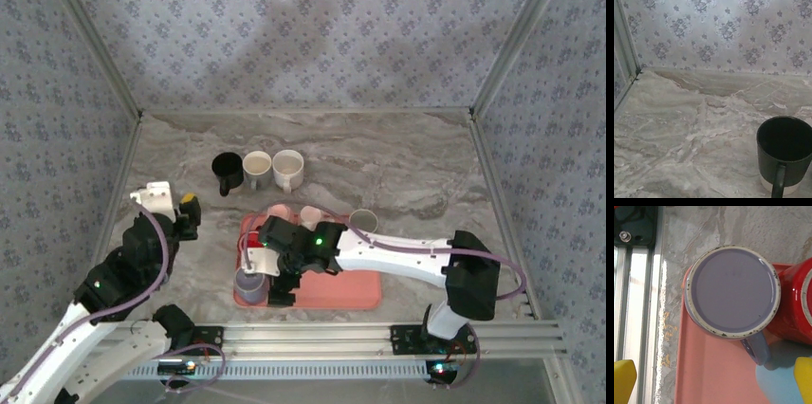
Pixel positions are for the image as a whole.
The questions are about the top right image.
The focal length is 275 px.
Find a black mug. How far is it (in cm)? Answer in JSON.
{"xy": [785, 151], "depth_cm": 44.2}
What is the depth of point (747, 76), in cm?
67.7
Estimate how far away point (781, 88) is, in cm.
64.6
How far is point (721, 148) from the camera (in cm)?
50.6
